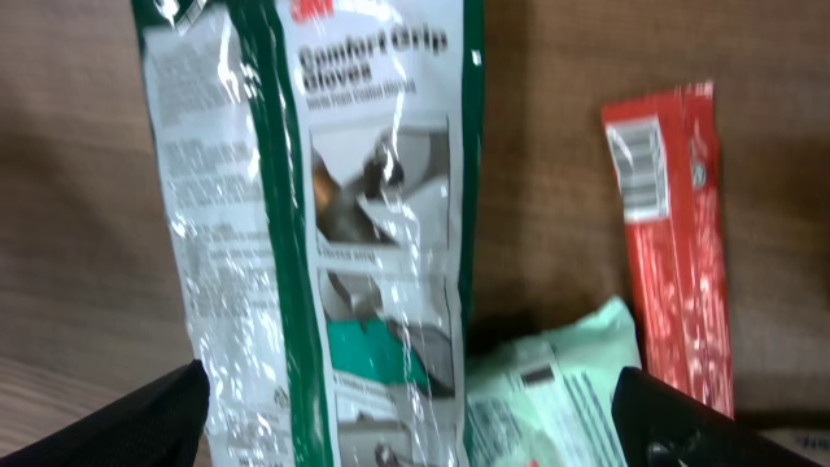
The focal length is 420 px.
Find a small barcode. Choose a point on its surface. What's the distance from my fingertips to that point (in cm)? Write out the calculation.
Where the fingertips would meet: pixel (409, 387), depth ≈ 9.5 cm
Small barcode: pixel (636, 136), depth ≈ 13.6 cm
Forward = object depth - fingertip depth = 13.6 - 9.5 = 4.1 cm
Right of the fingertips ≈ 7.3 cm
Down from the fingertips ≈ -6.6 cm
Straight-line distance = √(forward² + right² + down²) = √(4.1² + 7.3² + (-6.6)²) = 10.7 cm
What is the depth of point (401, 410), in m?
0.138
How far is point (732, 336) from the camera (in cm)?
15.2
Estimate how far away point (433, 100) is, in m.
0.123
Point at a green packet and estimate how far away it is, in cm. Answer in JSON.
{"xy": [542, 383], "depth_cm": 14.2}
